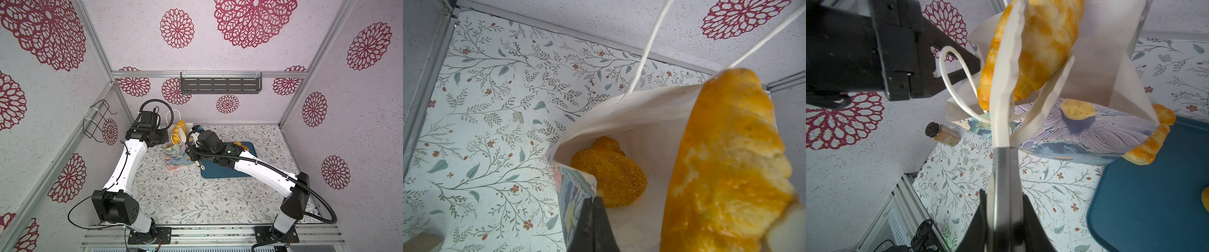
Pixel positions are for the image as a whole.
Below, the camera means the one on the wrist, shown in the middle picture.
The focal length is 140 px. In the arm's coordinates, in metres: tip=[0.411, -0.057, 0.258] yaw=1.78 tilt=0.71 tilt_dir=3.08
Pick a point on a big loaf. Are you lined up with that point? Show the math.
Big loaf: at (719, 163)
Where the gripper would land if lowered straight down: (567, 171)
Offset right in the image: about 0.077 m
Offset up in the image: about 0.027 m
Image right, in the arm's axes = (cos(yaw), sin(yaw)) = (cos(1.78), sin(1.78)) = (-0.208, 0.978)
Image up, in the arm's axes = (-sin(yaw), cos(yaw)) = (-0.978, -0.208)
Move = offset right * image right + offset up * image up = 0.077 * (-0.208, 0.978) + 0.027 * (-0.978, -0.208) = (-0.042, 0.070) m
New position = tip + move = (0.411, -0.057) + (-0.042, 0.070) = (0.369, 0.013) m
Distance to move = sqrt((-0.042)^2 + 0.070^2) = 0.082 m
Lined up (within 0.02 m)? 0.082 >= 0.02, so no
